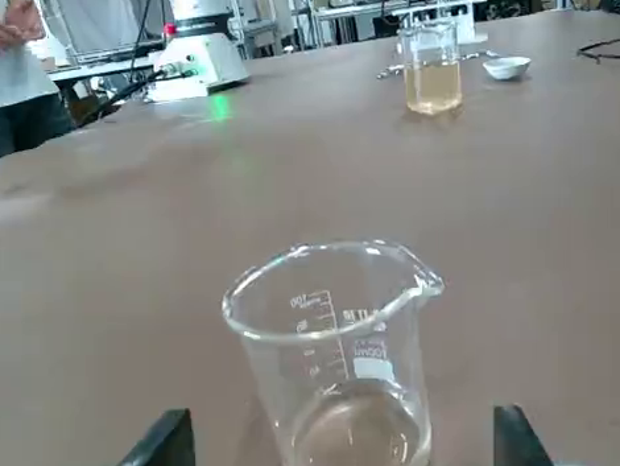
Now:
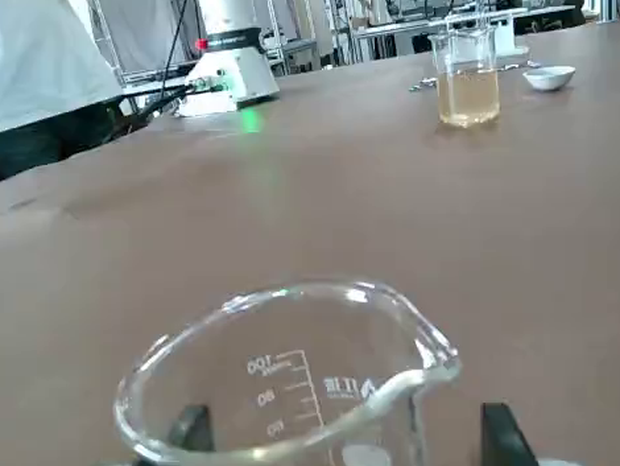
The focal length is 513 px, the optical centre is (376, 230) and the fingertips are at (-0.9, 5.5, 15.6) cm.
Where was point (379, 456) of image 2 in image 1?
[383, 366]
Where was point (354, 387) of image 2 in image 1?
[365, 316]
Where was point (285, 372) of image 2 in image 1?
[316, 306]
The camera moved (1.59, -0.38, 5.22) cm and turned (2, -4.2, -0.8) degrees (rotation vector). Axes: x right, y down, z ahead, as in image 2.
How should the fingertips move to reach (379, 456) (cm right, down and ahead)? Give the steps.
Match in image 1: (383, 366)
Lens distortion: small
With the camera's turn undone = (383, 366) rotated by (-2, 4.2, 0.8) degrees = (419, 386)
Shift in y = 386 - 456 = -70 px
Pixels from centre = 386 - 230 = 156 px
Depth = (focal length · move down - pixels from centre · move ahead) / shift = (513 · (-0.38) - 156 · 5.22) / (-70) = (-194.94 - 814.32) / (-70) = -1009.26 / (-70) = 14.4 cm
Right of the camera = (x - centre x) · depth / focal length = (379 - 376) · 14.4 / 513 = 0.1 cm
Down from the camera = (y - centre y) · depth / focal length = (456 - 230) · 14.4 / 513 = 6.3 cm
From the fingertips = (right, down, depth) - fingertips = (0.1, 6.3, 14.4) - (-0.9, 5.5, 15.6) = (1.0, 0.8, -1.2) cm
Between the fingers? yes
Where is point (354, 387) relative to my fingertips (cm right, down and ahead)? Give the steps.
Match in image 1: (365, 316)
Lens distortion: small
With the camera's turn undone = (365, 316) rotated by (-2, 4.2, 0.8) degrees = (401, 335)
Shift in y = 335 - 387 = -52 px
Pixels from centre = 335 - 230 = 105 px
Depth = (focal length · move down - pixels from centre · move ahead) / shift = (513 · (-0.38) - 105 · 5.22) / (-52) = (-194.94 - 548.1) / (-52) = -743.04 / (-52) = 14.3 cm
Right of the camera = (x - centre x) · depth / focal length = (354 - 376) · 14.3 / 513 = -0.6 cm
Down from the camera = (y - centre y) · depth / focal length = (387 - 230) · 14.3 / 513 = 4.4 cm
From the fingertips = (right, down, depth) - fingertips = (-0.6, 4.4, 14.3) - (-0.9, 5.5, 15.6) = (0.3, -1.1, -1.3) cm
Between the fingers? maybe
